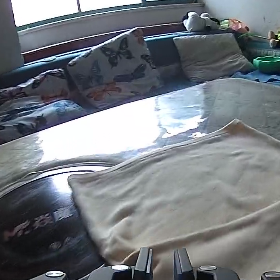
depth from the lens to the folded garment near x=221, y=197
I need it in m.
0.304 m

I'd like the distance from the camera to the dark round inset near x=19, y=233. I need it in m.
0.314 m

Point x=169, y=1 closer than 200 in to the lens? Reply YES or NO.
YES

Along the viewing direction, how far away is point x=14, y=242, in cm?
30.0 cm

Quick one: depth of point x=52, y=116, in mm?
1705 mm

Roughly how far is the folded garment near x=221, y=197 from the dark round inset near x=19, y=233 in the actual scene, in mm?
231 mm

